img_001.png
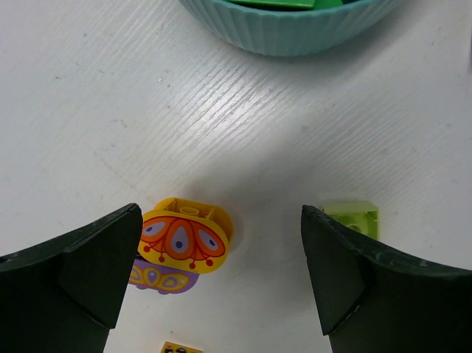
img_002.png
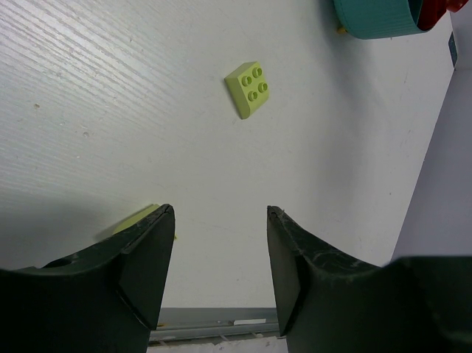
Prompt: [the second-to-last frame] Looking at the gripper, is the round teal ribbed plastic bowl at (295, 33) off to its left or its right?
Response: Right

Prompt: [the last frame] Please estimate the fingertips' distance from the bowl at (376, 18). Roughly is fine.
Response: Approximately 32 cm

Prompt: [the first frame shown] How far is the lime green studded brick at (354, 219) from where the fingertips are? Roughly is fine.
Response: Approximately 9 cm

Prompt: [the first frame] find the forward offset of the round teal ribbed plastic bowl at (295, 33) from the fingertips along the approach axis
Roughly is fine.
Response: Approximately 3 cm

